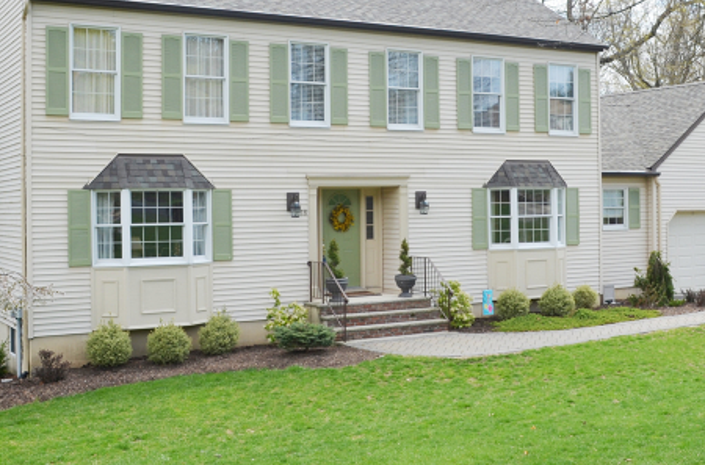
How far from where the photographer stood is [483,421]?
947 centimetres

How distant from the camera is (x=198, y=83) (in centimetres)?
1536

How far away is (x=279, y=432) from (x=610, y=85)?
87.8 ft

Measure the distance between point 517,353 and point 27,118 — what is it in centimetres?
861

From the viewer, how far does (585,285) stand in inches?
728

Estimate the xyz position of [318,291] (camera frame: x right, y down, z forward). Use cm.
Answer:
(-61, 110, 1627)

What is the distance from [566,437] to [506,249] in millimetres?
9539

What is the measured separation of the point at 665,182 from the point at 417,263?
750 centimetres

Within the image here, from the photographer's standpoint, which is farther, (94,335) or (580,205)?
(580,205)

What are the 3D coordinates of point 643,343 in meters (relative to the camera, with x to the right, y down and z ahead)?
(4.84, 1.86, 14.12)

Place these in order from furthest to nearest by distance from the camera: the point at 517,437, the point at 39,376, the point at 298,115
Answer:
the point at 298,115 → the point at 39,376 → the point at 517,437

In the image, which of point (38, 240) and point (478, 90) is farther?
point (478, 90)

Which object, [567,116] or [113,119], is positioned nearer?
[113,119]

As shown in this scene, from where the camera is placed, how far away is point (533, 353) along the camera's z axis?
44.9ft

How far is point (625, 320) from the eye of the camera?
17200mm

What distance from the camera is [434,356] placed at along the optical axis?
13.8m

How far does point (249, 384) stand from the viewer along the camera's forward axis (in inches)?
499

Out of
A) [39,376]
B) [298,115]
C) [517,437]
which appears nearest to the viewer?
[517,437]

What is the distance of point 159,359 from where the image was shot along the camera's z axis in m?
14.2

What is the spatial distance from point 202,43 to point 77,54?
6.87 feet

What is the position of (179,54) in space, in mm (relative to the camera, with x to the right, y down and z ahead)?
(-2954, -3077, 15064)

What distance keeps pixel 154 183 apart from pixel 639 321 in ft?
31.5

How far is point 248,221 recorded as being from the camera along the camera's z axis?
15.6 meters
